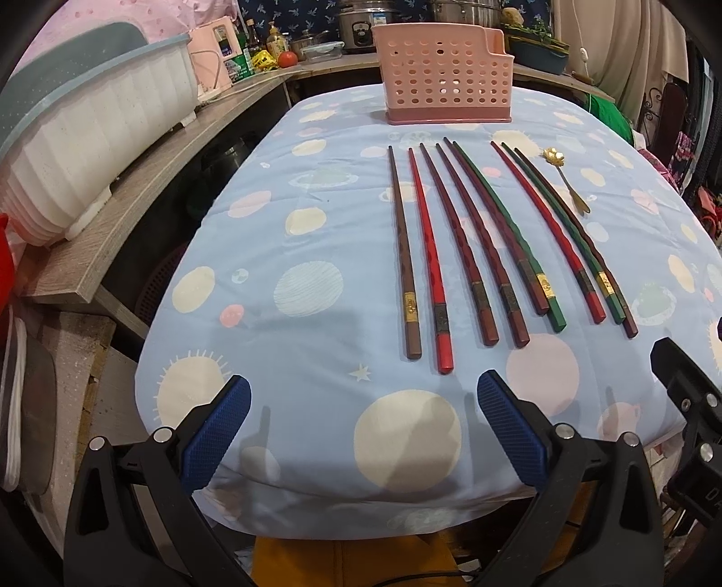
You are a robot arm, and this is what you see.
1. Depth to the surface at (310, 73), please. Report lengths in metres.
Roughly 0.59 m from the viewpoint.
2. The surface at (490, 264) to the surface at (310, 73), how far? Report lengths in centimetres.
I get 77 cm.
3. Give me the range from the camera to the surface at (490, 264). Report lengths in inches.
Looks like 7 in.
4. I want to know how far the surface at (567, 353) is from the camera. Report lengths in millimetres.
Approximately 125 mm.
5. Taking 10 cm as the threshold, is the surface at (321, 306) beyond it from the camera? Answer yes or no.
Yes.
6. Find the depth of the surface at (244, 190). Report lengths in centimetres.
Depth: 28 cm.
